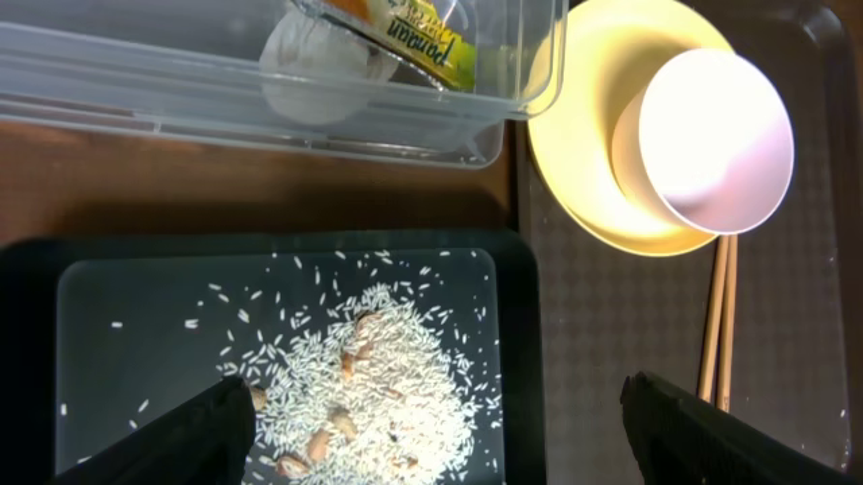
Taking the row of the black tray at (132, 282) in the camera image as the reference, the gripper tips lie below it.
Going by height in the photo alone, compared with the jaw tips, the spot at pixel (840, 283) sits higher.
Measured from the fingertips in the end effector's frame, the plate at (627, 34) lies 140 millimetres to the right, 70 millimetres up and 279 millimetres forward.
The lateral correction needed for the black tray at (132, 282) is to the left.
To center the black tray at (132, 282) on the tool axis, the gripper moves 165 millimetres to the left and 51 millimetres down.
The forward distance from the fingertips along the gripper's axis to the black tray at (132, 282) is 133 millimetres.
